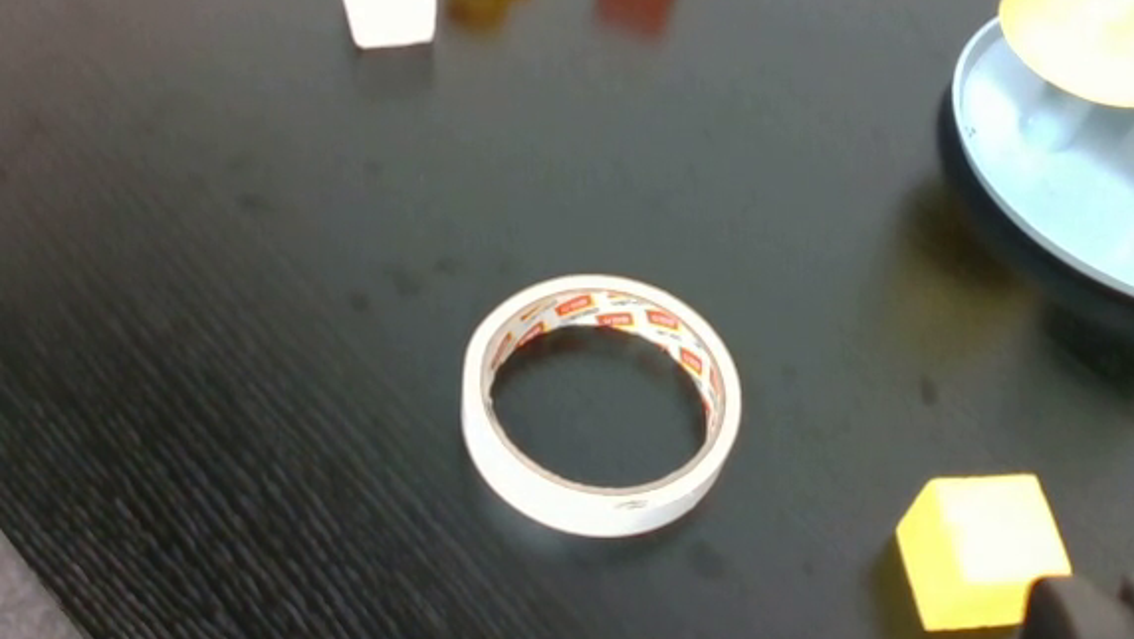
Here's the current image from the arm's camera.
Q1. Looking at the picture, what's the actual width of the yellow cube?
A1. 4.7 centimetres

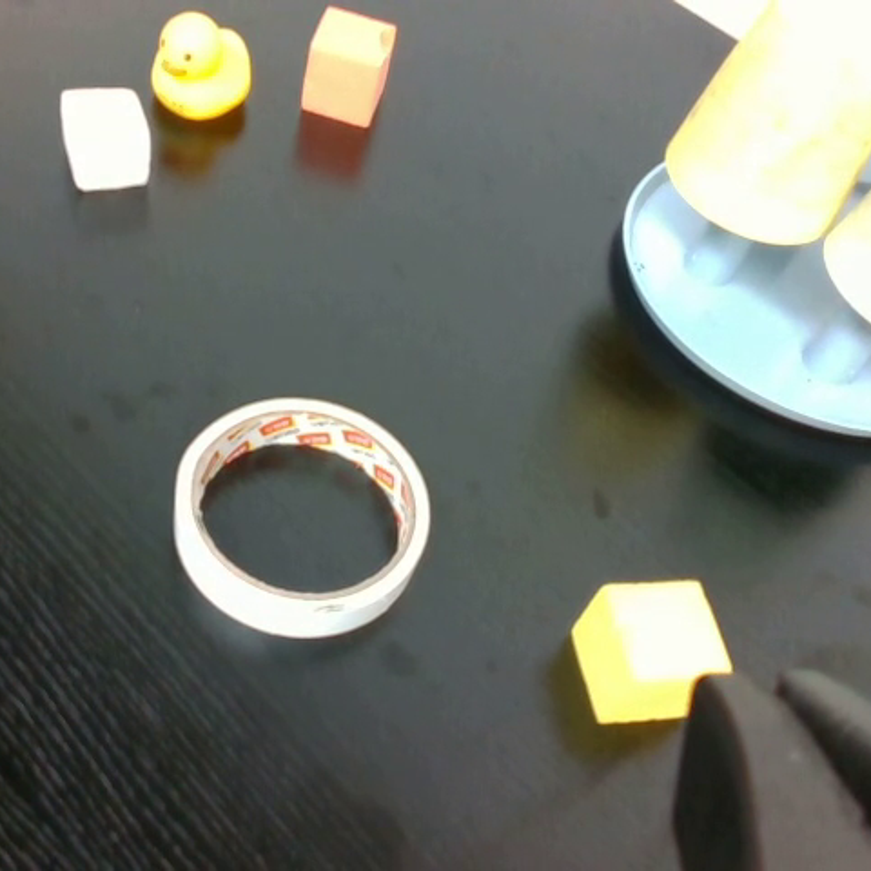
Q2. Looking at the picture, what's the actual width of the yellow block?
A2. 4.7 centimetres

